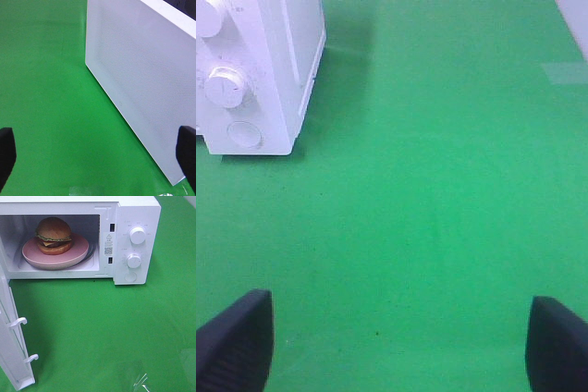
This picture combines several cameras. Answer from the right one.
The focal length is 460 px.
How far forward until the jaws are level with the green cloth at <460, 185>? Approx. 15.0 inches
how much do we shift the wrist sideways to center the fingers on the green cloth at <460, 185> Right 2.7 inches
